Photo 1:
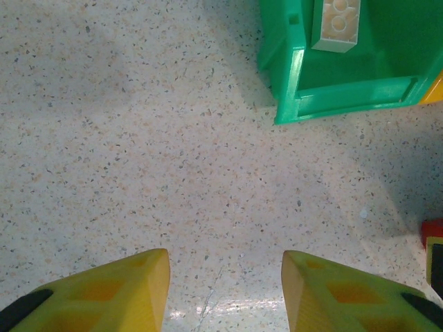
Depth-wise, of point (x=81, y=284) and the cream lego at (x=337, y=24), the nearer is point (x=81, y=284).
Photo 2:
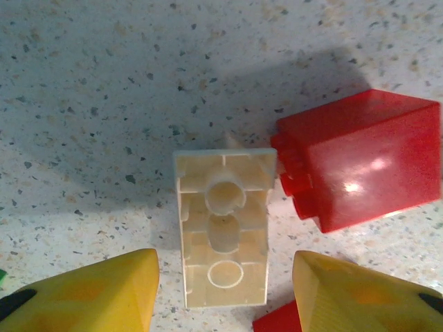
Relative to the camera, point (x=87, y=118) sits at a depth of 10 centimeters.
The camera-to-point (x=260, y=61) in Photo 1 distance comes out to 22 centimeters.
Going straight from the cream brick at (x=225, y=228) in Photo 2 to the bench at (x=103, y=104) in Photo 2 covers 6 centimeters.
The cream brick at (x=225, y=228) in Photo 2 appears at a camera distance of 9 centimeters.
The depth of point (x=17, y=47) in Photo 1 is 22 centimeters.
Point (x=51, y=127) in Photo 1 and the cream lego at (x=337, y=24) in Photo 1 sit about 25 centimeters from each other.
